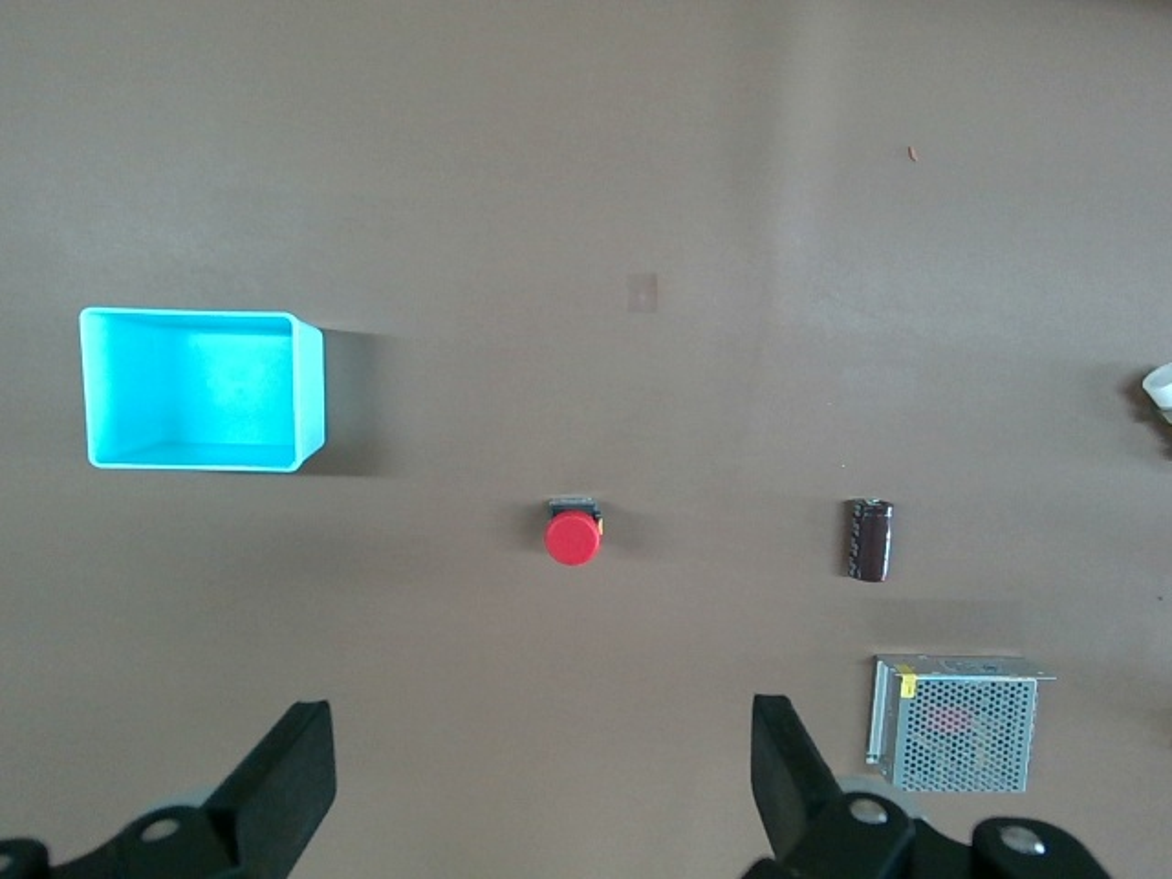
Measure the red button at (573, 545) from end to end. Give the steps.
True size ≈ 3.7 cm
Endpoints: (573, 511), (573, 564)
Size in pixels = 564 - 511 = 53 px
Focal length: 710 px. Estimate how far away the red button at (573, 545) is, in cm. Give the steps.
Depth = focal length × true size / size in pixels = 710 × 3.7 / 53 = 49.6 cm
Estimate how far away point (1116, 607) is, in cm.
58.6
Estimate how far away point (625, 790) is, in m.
0.60
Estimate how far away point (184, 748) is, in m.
0.59
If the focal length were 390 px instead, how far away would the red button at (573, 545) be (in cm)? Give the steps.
Depth = focal length × true size / size in pixels = 390 × 3.7 / 53 = 27.2 cm
